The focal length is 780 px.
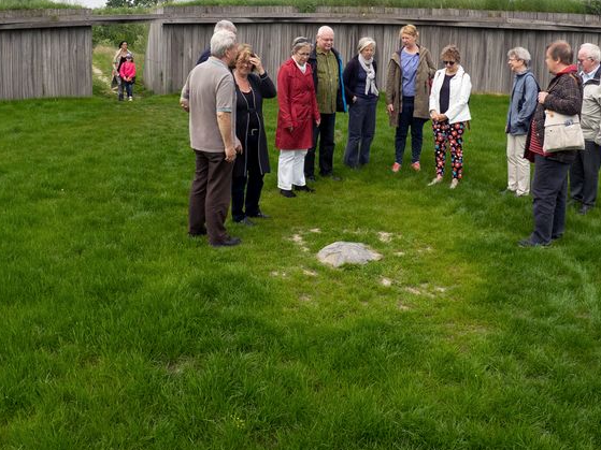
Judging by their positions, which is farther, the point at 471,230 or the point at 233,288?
the point at 471,230

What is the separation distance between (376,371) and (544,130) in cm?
392

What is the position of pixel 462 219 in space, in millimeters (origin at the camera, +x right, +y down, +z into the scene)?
(1874, -66, 8952)

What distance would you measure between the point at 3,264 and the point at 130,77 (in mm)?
11770

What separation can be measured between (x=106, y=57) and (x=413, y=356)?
24.2 meters

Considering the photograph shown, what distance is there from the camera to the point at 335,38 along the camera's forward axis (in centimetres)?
1968

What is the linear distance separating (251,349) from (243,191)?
144 inches

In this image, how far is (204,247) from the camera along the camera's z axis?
302 inches

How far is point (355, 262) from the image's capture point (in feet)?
24.4

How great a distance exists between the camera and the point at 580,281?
7.11m

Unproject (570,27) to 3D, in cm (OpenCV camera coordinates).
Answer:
(629, -461, 1791)

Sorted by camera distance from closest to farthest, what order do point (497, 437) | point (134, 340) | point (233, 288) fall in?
point (497, 437) → point (134, 340) → point (233, 288)

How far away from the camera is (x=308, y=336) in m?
5.68

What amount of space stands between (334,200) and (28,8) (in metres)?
11.0

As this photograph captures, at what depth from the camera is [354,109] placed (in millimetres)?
11106

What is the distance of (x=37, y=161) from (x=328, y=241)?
16.7ft

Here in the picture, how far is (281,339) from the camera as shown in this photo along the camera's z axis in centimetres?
565

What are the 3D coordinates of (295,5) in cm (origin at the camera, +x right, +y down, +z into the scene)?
(-13, -550, 1933)

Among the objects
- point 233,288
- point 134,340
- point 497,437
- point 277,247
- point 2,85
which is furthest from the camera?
point 2,85

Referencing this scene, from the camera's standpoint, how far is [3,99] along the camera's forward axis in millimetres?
17204

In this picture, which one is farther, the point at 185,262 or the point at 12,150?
the point at 12,150

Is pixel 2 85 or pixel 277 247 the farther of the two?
pixel 2 85

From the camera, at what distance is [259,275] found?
700cm
